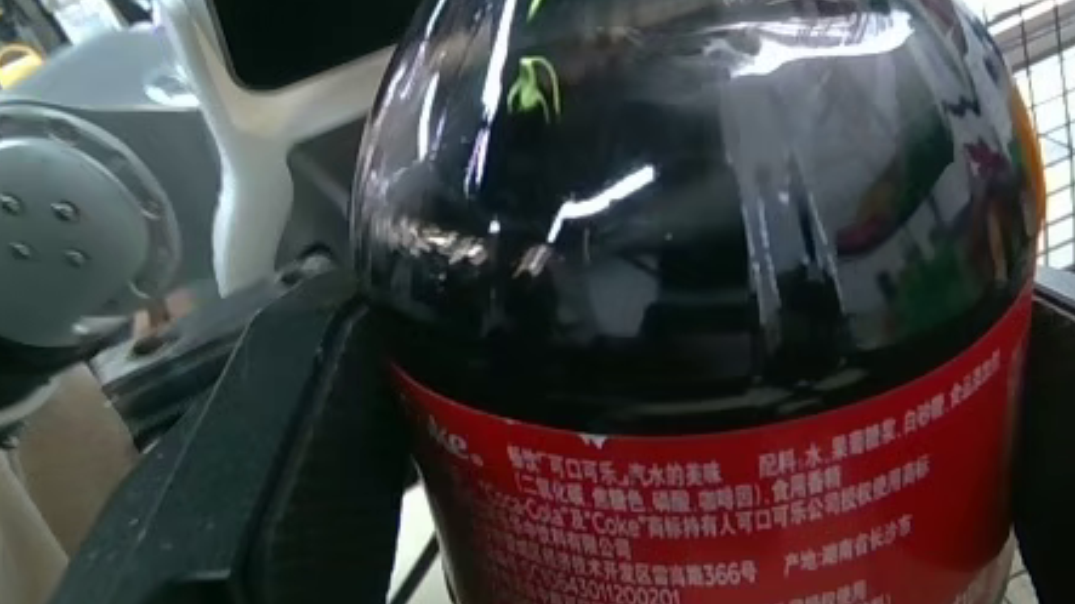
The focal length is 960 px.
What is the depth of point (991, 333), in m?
0.067
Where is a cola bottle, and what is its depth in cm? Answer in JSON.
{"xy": [794, 403], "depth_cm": 6.1}
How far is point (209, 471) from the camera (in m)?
0.062
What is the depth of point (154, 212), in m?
0.205
